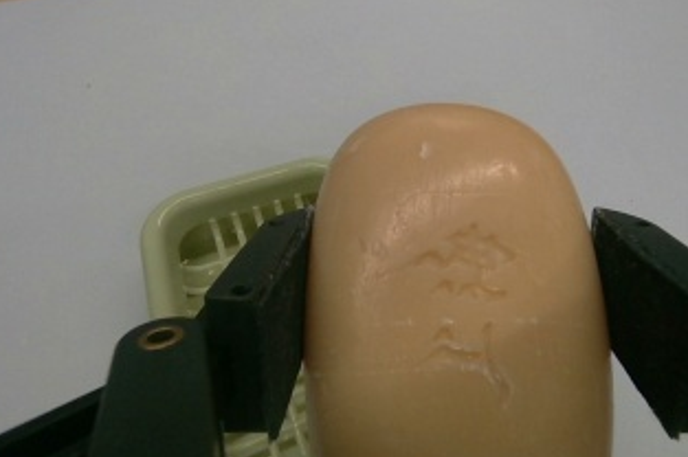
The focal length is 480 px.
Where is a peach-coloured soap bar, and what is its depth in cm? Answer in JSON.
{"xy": [458, 343], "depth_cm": 7.4}
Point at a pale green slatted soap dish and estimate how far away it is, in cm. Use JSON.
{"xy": [203, 223], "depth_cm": 19.1}
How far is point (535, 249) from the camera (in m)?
0.081
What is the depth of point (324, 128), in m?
0.251
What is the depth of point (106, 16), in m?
0.285
